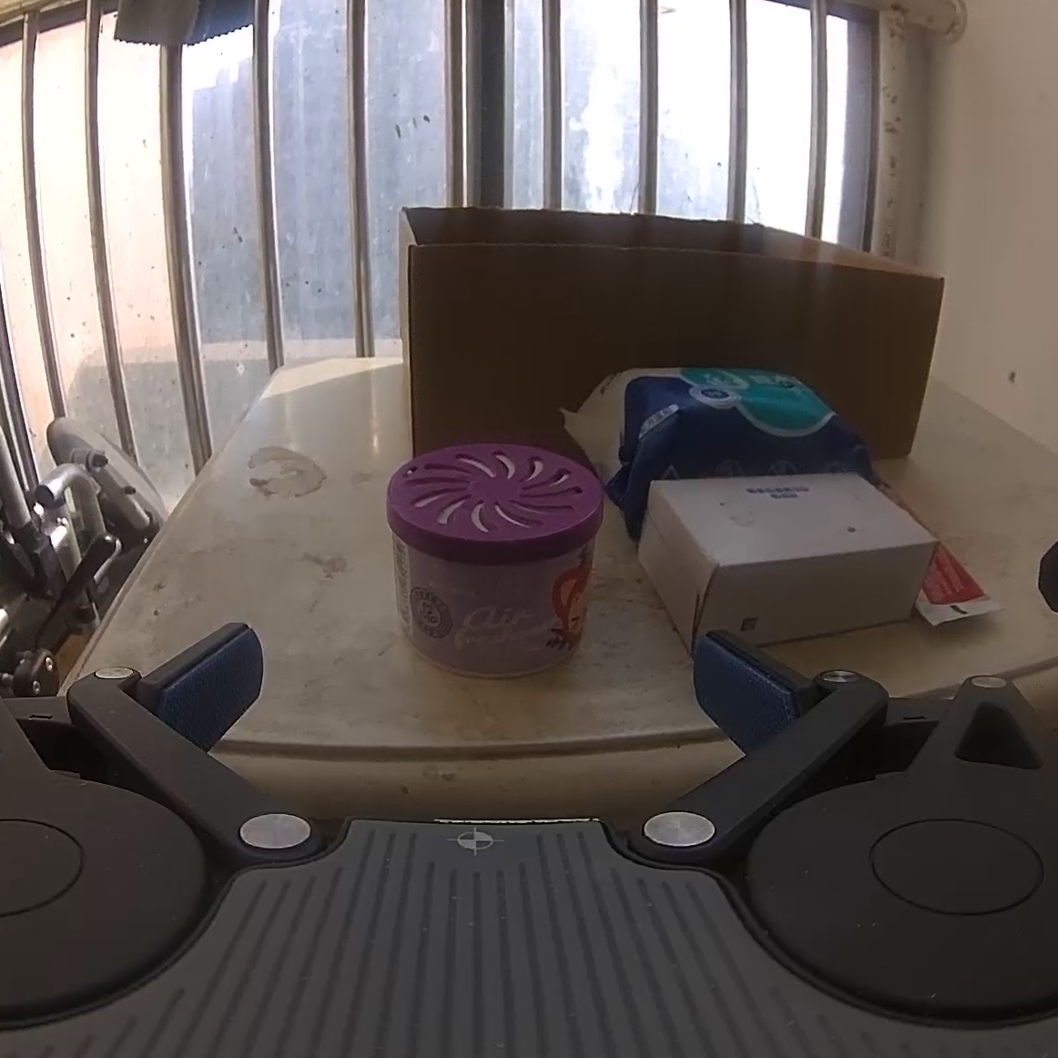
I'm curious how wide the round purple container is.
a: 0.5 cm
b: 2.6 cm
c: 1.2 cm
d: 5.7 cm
d: 5.7 cm
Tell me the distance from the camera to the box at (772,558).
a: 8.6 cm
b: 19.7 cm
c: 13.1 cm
b: 19.7 cm
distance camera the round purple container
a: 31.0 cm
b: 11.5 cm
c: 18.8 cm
c: 18.8 cm
